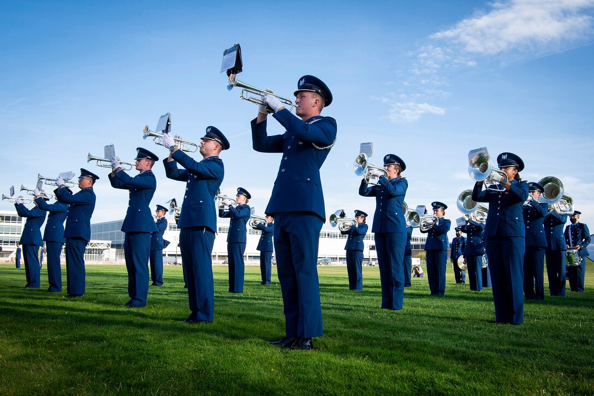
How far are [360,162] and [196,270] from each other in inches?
177

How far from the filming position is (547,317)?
768 centimetres

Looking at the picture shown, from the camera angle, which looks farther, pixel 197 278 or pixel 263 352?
pixel 197 278

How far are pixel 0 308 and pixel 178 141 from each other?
148 inches

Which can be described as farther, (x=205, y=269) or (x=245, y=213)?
(x=245, y=213)

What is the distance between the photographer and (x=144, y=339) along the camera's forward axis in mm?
4996

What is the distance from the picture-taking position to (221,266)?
6072 cm

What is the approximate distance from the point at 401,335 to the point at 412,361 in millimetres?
1411

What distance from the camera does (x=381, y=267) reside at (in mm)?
9352

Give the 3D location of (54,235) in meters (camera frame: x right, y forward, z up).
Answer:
(-5.73, 11.36, -0.88)

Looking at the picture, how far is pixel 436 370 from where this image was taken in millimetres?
3879

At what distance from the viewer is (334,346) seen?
477 cm

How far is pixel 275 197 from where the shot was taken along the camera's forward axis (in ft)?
16.5

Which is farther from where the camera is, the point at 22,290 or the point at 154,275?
the point at 154,275

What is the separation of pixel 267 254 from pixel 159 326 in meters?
12.3

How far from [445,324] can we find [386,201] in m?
3.26

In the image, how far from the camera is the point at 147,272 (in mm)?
8492

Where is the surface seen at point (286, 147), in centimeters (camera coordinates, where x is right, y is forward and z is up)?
(-11, 522, 55)

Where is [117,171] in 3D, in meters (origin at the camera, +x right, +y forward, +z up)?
(-3.02, 8.10, 0.44)

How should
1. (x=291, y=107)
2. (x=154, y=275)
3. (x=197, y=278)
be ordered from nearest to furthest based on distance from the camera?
(x=291, y=107) → (x=197, y=278) → (x=154, y=275)

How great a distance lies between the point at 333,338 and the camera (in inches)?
203

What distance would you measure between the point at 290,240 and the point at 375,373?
165 cm

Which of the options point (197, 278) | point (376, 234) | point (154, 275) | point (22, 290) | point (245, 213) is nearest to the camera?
point (197, 278)
